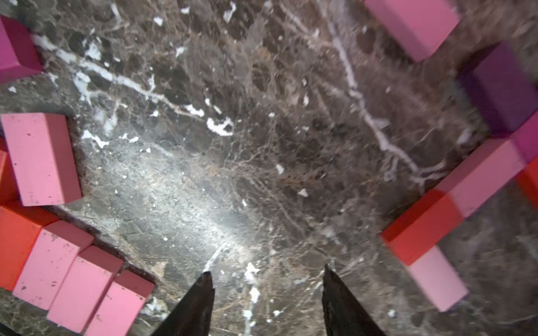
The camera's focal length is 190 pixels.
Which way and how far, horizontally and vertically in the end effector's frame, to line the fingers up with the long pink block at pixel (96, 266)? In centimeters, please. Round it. Left 13 cm; down 4 cm.
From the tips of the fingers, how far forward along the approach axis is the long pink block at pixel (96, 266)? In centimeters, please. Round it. Approximately 4 cm.
